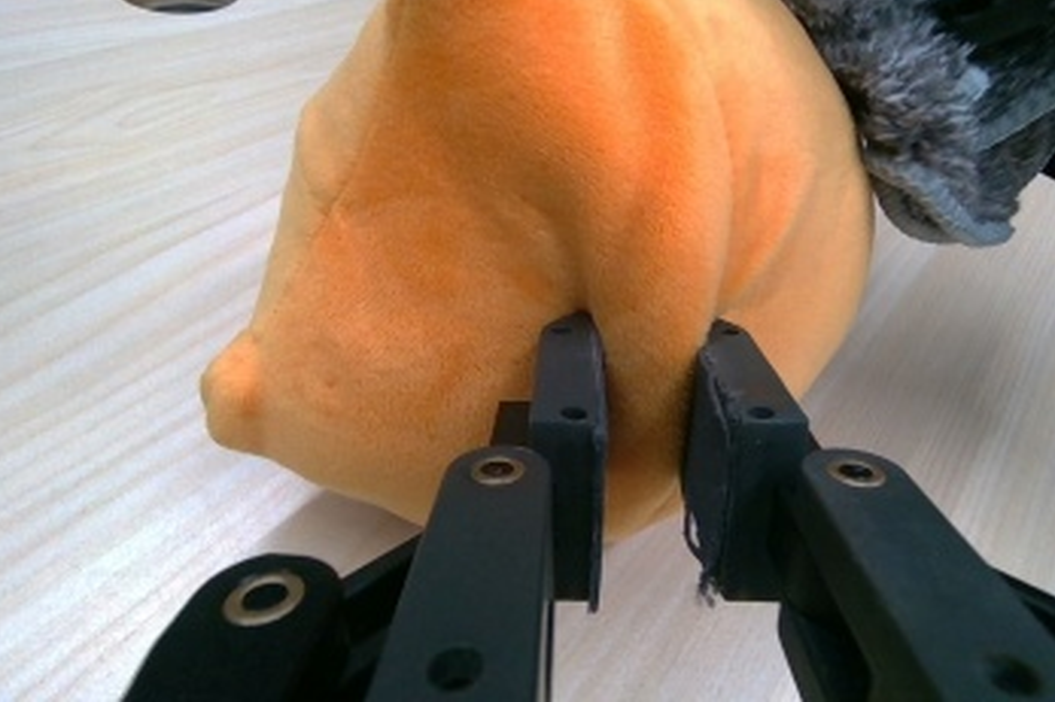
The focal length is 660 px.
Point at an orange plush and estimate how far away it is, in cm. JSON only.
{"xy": [576, 138], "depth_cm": 8.8}
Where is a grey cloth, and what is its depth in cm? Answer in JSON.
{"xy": [965, 117], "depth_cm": 13.5}
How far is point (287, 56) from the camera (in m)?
0.278
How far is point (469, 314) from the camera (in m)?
0.101
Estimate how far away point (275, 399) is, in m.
0.110
